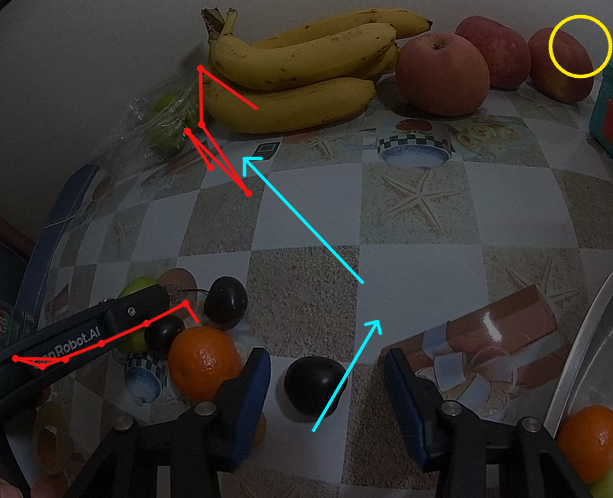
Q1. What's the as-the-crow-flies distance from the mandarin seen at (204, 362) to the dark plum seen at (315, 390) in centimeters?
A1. 5cm

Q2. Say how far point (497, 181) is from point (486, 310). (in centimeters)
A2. 8cm

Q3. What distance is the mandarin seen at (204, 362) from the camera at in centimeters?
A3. 12cm

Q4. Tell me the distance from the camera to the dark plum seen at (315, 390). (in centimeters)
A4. 10cm

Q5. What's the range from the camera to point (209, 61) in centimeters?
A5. 22cm

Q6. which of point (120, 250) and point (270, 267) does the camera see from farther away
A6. point (120, 250)

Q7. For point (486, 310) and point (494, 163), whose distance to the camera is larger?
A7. point (494, 163)

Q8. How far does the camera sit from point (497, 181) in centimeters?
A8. 14cm

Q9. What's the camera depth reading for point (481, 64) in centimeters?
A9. 14cm

